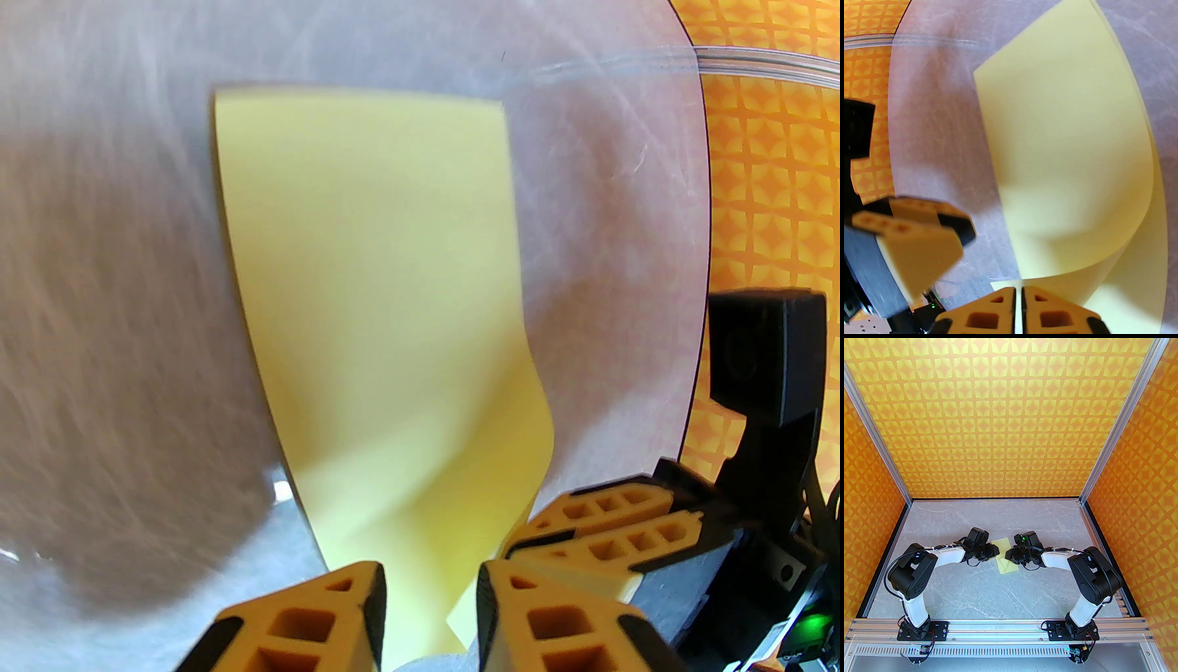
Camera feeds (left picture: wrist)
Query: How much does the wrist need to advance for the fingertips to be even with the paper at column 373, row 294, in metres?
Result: 0.043 metres.
